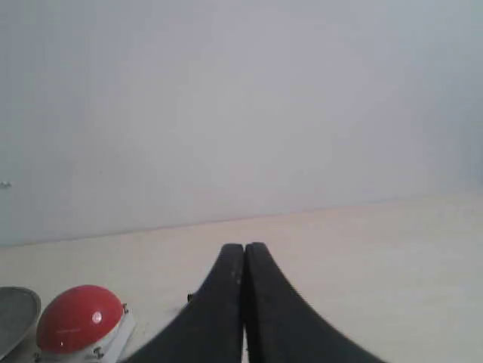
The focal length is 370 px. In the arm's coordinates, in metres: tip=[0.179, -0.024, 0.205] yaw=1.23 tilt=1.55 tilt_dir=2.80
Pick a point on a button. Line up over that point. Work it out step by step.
Button: at (79, 320)
Spot straight below the gripper: below the image
Gap right in the image ≈ -0.192 m
Gap up in the image ≈ 0.211 m
Image right, in the arm's axes = (cos(yaw), sin(yaw)) = (cos(1.23), sin(1.23)) = (0.334, 0.942)
Image up, in the arm's axes = (-sin(yaw), cos(yaw)) = (-0.942, 0.334)
Move = gap right × image right + gap up × image up = -0.192 × (0.334, 0.942) + 0.211 × (-0.942, 0.334) = (-0.263, -0.110) m
Goal = tip + move = (0.179, -0.024) + (-0.263, -0.110) = (-0.084, -0.134) m
Length of the move = √((-0.263)² + (-0.110)²) = 0.285 m
Lined up before moving (within 0.02 m)? 0.285 ≥ 0.02, so no
